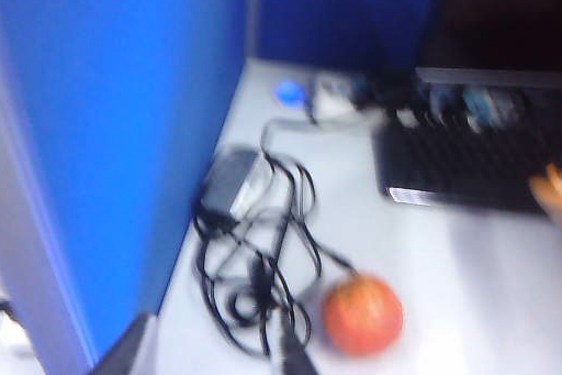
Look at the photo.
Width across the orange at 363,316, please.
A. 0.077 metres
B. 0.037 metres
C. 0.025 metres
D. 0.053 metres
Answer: A. 0.077 metres
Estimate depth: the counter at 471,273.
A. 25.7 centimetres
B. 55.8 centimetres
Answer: B. 55.8 centimetres
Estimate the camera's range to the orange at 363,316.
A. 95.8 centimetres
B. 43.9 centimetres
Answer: B. 43.9 centimetres
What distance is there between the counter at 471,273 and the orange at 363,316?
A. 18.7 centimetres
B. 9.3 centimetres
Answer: A. 18.7 centimetres
